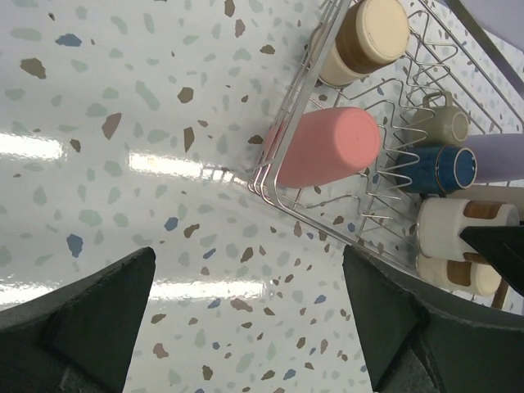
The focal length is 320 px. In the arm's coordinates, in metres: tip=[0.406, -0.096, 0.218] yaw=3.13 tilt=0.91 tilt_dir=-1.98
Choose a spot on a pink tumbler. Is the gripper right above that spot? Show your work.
Pink tumbler: at (336, 143)
Where the gripper would land: (169, 218)
Gap right in the picture ≈ 0.107 m
Gap up in the picture ≈ 0.067 m
Picture right, in the arm's axes = (cos(yaw), sin(yaw)) = (cos(3.13), sin(3.13)) = (-1.000, 0.012)
Picture up, in the arm's axes = (-sin(yaw), cos(yaw)) = (-0.012, -1.000)
Move = gap right × picture right + gap up × picture up = 0.107 × (-1.000, 0.012) + 0.067 × (-0.012, -1.000) = (-0.108, -0.066) m
New position = tip + move = (0.406, -0.096) + (-0.108, -0.066) = (0.298, -0.162) m
Length of the move = √((-0.108)² + (-0.066)²) = 0.127 m
Lined up (within 0.02 m)? 0.127 ≥ 0.02, so no
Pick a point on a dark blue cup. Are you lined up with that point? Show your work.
Dark blue cup: at (444, 169)
Where the gripper would land: (169, 218)
Gap right in the picture ≈ 0.303 m
Gap up in the picture ≈ 0.055 m
Picture right, in the arm's axes = (cos(yaw), sin(yaw)) = (cos(3.13), sin(3.13)) = (-1.000, 0.012)
Picture up, in the arm's axes = (-sin(yaw), cos(yaw)) = (-0.012, -1.000)
Move = gap right × picture right + gap up × picture up = 0.303 × (-1.000, 0.012) + 0.055 × (-0.012, -1.000) = (-0.304, -0.051) m
New position = tip + move = (0.406, -0.096) + (-0.304, -0.051) = (0.102, -0.147) m
Length of the move = √((-0.304)² + (-0.051)²) = 0.308 m
Lined up (within 0.02 m)? 0.308 ≥ 0.02, so no
